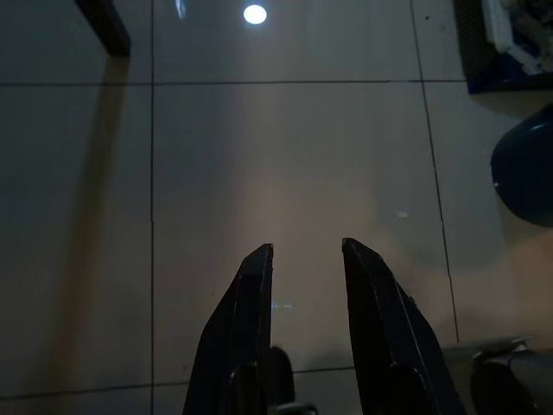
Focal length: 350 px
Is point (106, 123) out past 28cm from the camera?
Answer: Yes
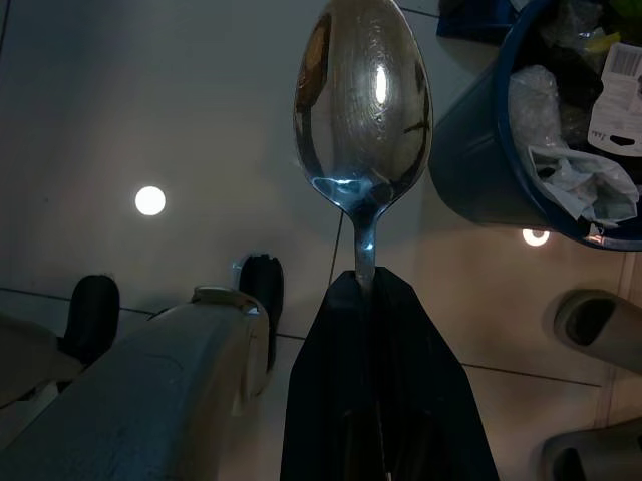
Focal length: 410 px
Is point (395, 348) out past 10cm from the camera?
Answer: No
